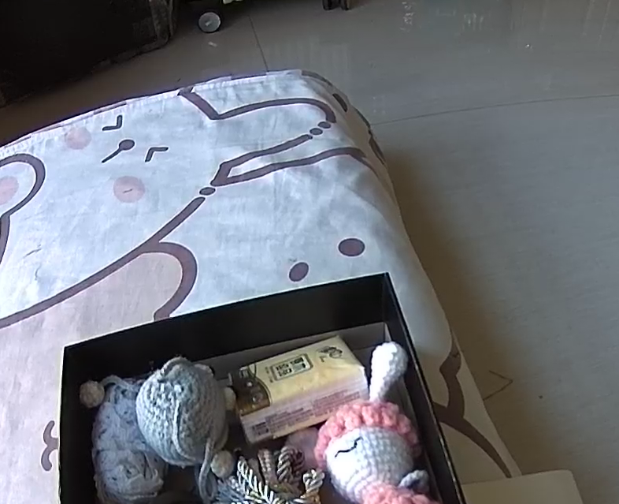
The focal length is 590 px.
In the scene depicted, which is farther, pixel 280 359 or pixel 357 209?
pixel 357 209

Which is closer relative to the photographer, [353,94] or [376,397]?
[376,397]

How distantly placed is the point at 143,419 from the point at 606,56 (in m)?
1.090

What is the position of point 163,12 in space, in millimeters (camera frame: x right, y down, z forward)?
(-323, -508, 1139)

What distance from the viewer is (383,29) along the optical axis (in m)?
1.120

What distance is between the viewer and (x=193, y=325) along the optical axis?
33.7 cm

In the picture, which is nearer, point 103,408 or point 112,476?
point 112,476

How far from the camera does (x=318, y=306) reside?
13.53 inches

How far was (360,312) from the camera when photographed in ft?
1.157

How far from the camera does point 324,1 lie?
3.968ft

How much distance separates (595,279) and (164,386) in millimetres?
519

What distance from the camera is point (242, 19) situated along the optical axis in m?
1.231

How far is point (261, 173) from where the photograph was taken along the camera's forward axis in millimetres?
524

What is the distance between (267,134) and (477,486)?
38.7 centimetres

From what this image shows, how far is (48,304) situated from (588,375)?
1.677 ft

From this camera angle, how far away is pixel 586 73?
0.965 metres

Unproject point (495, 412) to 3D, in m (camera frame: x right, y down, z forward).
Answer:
(0.175, 0.150, 0.518)
